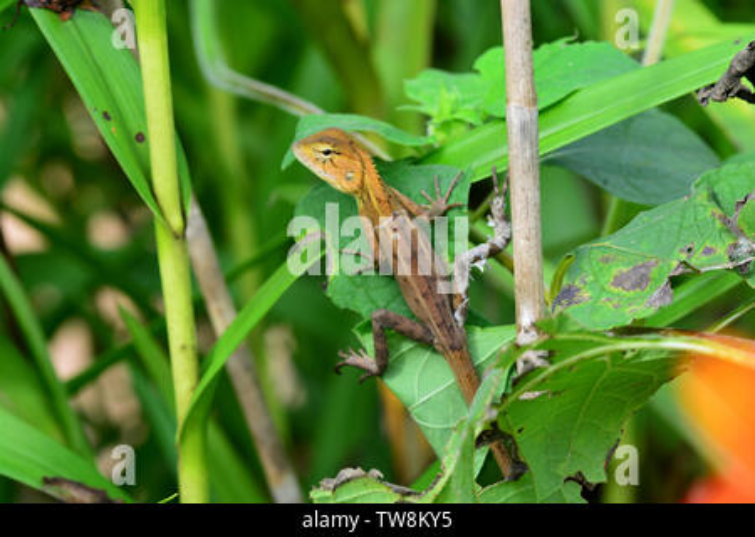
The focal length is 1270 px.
What's the distance to the broad green leaf at 109,93 from the camera position?
[A] 39 cm
[B] 6 cm
[C] 11 cm
[D] 20 cm
A
